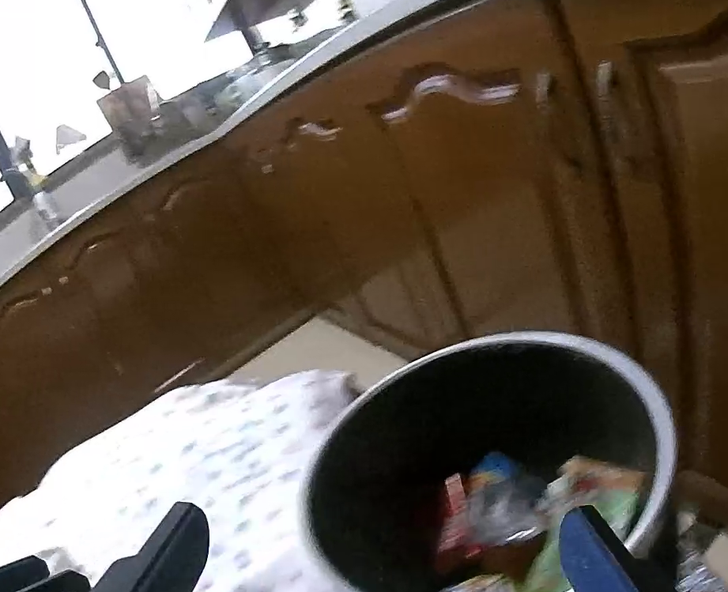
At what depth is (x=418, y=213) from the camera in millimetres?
805

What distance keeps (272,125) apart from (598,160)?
853mm

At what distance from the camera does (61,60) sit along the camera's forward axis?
5.938 feet

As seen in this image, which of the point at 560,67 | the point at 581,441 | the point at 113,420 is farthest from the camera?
the point at 113,420

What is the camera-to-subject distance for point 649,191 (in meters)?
0.41

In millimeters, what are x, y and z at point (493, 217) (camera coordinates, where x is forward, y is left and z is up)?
(640, -173, 109)

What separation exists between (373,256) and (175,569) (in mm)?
992

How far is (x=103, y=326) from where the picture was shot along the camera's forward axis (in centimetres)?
148.0

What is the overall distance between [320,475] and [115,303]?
4.807 ft

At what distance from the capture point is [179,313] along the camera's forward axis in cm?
160.1

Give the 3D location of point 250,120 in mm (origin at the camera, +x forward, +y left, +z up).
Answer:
(1219, 300, 474)

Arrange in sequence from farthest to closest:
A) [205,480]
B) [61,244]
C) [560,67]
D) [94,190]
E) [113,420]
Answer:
1. [94,190]
2. [113,420]
3. [61,244]
4. [560,67]
5. [205,480]

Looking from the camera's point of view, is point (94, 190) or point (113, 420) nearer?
point (113, 420)

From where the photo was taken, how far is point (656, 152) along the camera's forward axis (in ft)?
1.23

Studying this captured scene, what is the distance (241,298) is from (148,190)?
51.0cm

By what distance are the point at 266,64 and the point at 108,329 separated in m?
1.05

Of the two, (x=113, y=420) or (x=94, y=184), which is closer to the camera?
(x=113, y=420)

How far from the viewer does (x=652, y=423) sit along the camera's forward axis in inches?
8.11

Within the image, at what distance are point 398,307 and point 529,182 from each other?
60.1cm

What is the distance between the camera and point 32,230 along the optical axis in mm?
1777

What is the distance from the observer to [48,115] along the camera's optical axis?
1.82m

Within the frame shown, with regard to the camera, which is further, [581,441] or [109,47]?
[109,47]

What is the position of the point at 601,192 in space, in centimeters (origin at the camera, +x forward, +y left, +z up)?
(45.5, -24.2, 11.5)
